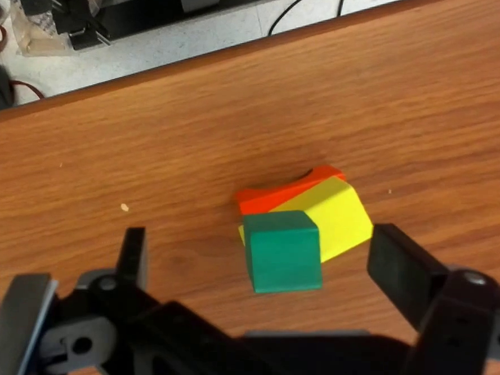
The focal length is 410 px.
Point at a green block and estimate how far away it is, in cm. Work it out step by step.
Pixel: (281, 232)
Edges: (279, 211), (285, 291)
Apparent size = sqrt((285 - 279)**2 + (291 - 211)**2) = 80 px
True size ~ 3.5 cm
Distance from the camera = focal length * true size / apparent size = 410 * 3.5 / 80 = 17.9 cm
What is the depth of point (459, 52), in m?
0.234
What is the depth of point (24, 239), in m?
0.275
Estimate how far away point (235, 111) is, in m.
0.247
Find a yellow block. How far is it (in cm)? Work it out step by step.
Pixel: (331, 204)
Edges: (307, 190), (341, 252)
Apparent size = sqrt((341 - 307)**2 + (252 - 190)**2) = 71 px
True size ~ 3.5 cm
Distance from the camera = focal length * true size / apparent size = 410 * 3.5 / 71 = 20.2 cm
